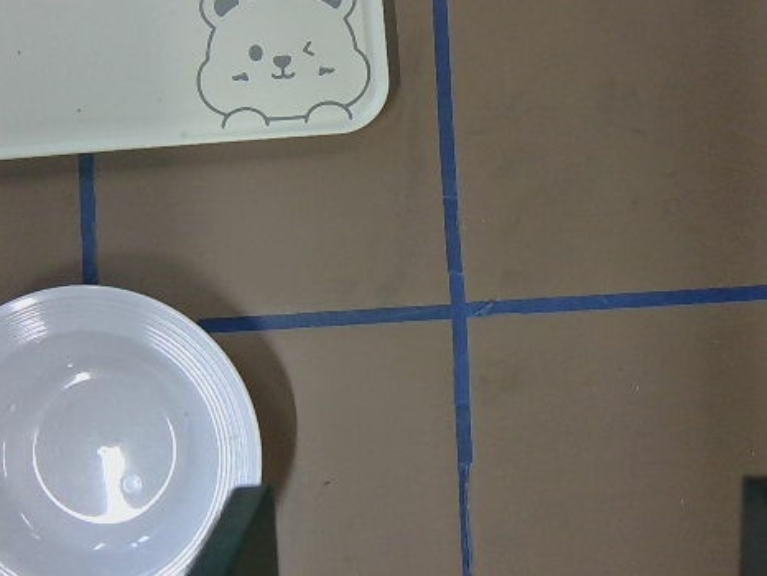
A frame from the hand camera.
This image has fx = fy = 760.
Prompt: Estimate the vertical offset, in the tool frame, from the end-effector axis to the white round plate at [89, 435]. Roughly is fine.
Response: Down by 12 centimeters.

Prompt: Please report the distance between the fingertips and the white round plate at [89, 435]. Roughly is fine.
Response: 44 centimeters.

